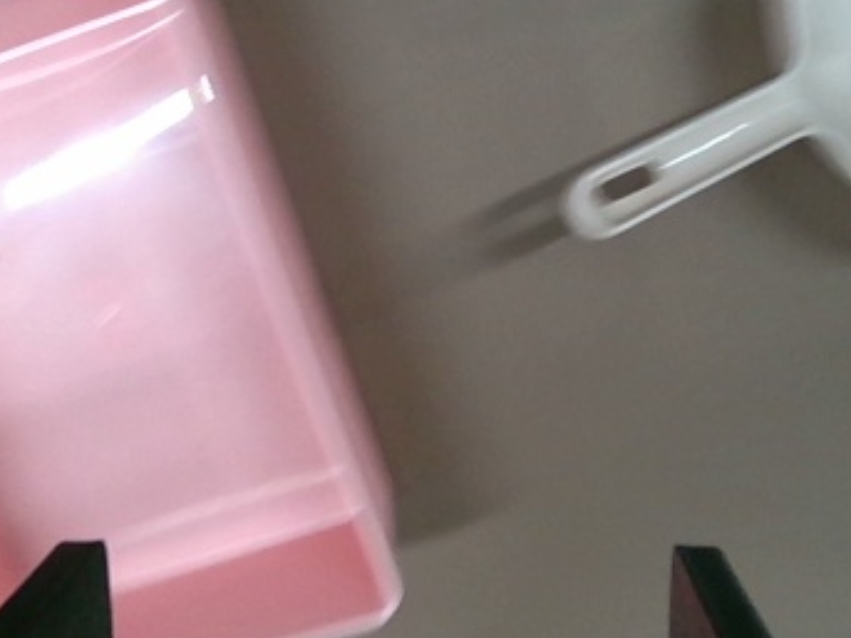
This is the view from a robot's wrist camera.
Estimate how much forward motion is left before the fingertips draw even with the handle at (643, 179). 351 mm ahead.
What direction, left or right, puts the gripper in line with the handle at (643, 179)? Going by the photo, right.
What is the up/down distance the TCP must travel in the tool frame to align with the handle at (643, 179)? Just 63 mm up.
